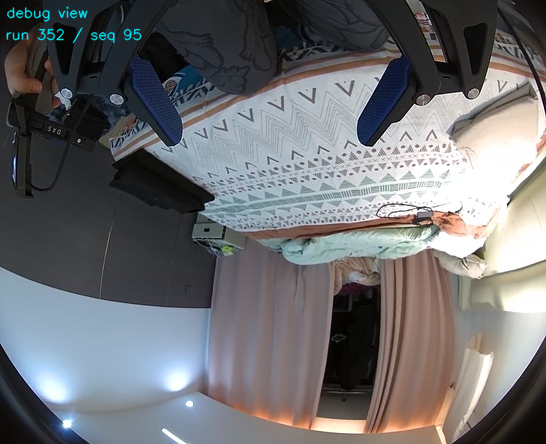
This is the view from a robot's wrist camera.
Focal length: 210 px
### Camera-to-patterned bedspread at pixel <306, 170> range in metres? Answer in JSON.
{"estimate_m": 0.69}

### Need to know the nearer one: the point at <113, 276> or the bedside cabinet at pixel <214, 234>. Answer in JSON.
{"estimate": "point at <113, 276>"}

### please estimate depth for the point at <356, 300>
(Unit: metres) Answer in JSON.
{"estimate_m": 2.18}

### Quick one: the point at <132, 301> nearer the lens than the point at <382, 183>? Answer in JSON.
{"estimate": false}

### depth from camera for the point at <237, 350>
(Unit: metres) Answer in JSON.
{"estimate_m": 1.83}

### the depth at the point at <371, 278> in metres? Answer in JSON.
{"estimate_m": 1.71}

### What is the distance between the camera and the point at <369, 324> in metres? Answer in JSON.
{"estimate_m": 1.78}

